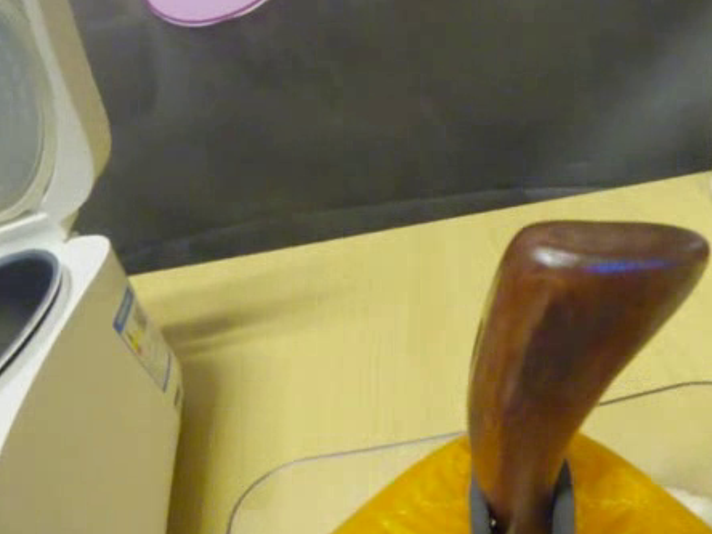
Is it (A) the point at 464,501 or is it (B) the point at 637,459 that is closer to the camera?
(A) the point at 464,501

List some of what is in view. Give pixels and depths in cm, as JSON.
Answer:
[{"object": "tabletop", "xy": [331, 326], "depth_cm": 45.5}]

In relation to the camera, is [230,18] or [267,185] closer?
[230,18]

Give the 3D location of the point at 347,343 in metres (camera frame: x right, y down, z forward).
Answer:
(-0.009, 0.072, 0.429)

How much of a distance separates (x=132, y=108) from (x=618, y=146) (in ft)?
2.239

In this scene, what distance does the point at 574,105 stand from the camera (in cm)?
56.7

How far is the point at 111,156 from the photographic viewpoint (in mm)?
722

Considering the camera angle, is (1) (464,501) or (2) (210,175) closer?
(1) (464,501)

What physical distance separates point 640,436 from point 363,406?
18.9 cm

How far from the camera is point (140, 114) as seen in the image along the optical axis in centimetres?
67.3

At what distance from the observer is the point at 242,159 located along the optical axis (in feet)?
2.275

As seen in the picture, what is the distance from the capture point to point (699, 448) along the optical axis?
23.4 cm

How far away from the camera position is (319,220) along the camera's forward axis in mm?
733

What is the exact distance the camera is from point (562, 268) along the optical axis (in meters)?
0.066

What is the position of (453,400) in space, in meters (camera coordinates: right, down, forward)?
(0.062, 0.104, 0.339)

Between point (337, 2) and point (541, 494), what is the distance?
61.2 centimetres

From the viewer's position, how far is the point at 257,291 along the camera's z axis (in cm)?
54.5

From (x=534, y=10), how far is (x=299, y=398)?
1.724ft
